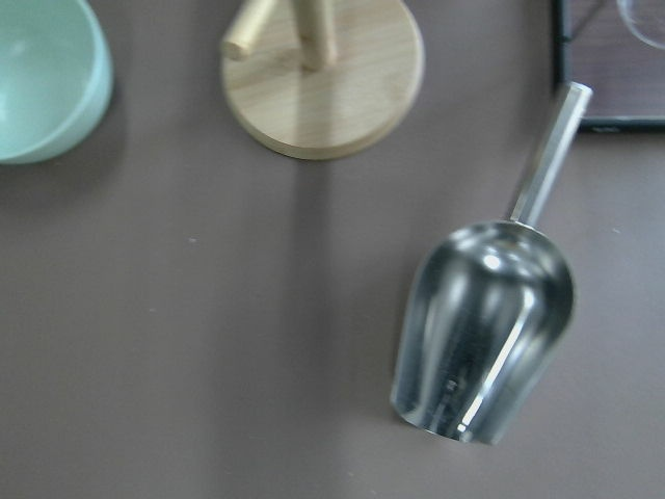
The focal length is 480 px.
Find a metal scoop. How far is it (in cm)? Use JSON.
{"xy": [490, 307], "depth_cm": 30.6}
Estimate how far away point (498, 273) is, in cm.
30.4
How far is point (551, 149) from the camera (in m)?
0.296
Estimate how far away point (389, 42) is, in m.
0.354
